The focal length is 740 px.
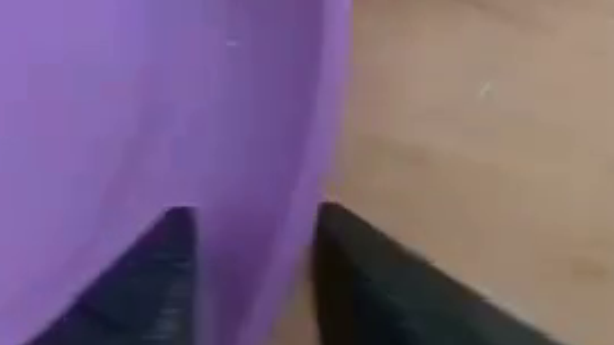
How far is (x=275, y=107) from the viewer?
0.366 feet

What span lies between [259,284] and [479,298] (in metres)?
0.04

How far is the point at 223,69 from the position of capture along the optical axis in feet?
0.38

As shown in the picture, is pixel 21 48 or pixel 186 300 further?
pixel 21 48

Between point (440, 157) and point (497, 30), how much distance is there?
0.02 m

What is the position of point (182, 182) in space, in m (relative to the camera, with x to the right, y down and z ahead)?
(-0.021, 0.002, 0.119)

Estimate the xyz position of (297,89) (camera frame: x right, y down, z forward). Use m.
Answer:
(-0.002, -0.012, 0.109)

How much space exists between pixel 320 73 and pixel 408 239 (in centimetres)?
3.0

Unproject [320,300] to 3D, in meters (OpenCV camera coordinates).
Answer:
(0.001, 0.016, 0.098)

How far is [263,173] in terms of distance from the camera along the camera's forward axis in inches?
4.43

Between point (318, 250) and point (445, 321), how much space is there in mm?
27

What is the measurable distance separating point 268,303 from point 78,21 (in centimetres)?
5.7

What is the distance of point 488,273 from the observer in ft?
0.38

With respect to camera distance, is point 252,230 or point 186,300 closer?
point 186,300

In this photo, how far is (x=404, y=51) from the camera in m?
0.11

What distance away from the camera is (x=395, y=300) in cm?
7.8

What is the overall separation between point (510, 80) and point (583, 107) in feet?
0.03

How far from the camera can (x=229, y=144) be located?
4.55 inches

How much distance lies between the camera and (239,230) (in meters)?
0.11

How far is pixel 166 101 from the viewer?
0.12 meters
